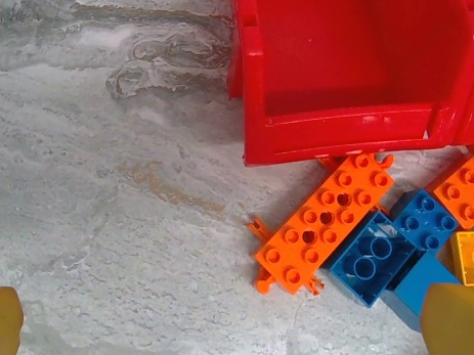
Given the orange brick at column 469, row 192, is the blue block at column 374, row 254 down or up from it in the picture? Answer: down
Which way along the image's horizontal axis does the blue block at column 374, row 254 need to go to meet the orange brick at column 469, row 192? Reply with left or right. Answer: right
Do you think the blue block at column 374, row 254 is narrow enough for the gripper fingers if they open to 0.024 meters? Answer: no
